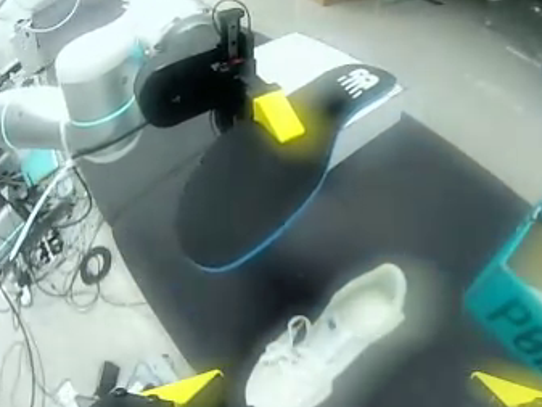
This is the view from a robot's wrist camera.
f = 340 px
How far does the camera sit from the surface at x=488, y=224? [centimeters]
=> 57.0cm
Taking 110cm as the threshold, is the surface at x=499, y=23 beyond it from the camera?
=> yes
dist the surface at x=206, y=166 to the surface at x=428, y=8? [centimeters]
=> 368.6cm
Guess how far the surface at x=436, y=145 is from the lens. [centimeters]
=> 69.9cm
